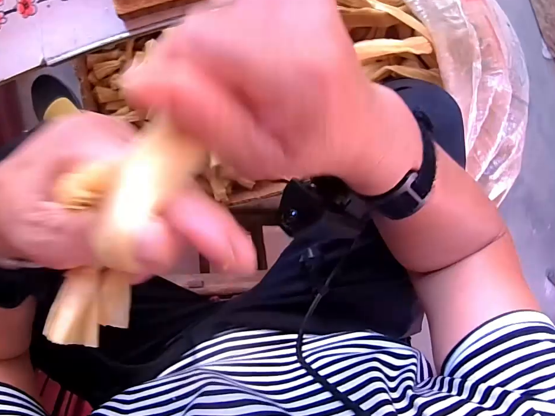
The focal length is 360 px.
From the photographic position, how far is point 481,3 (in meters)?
0.378

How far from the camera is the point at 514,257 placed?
257mm

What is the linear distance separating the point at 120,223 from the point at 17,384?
8.88 inches

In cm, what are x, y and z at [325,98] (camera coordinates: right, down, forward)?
(1.6, -3.5, 11.5)

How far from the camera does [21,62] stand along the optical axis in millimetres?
176

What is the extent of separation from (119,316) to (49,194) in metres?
0.064

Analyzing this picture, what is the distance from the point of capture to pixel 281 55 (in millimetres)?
105

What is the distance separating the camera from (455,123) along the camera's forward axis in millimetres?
315

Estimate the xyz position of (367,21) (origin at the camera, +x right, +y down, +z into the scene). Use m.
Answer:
(0.114, -0.217, 0.383)

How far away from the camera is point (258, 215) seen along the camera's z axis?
25.1 cm

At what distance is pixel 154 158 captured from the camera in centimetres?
11.8

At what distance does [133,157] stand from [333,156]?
7.4 centimetres

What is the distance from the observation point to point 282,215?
223mm

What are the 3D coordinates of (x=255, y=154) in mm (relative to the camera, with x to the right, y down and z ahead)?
(-8, -19, 129)

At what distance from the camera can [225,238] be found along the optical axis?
0.393ft
